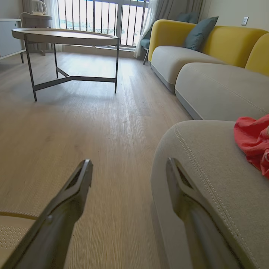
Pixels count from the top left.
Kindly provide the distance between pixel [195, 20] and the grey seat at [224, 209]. About 341cm
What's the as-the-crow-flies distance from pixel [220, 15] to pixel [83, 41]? About 230cm
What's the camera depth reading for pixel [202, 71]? About 125cm
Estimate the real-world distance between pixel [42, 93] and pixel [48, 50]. About 205cm
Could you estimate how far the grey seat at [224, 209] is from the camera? About 30cm
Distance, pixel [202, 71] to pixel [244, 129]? About 94cm
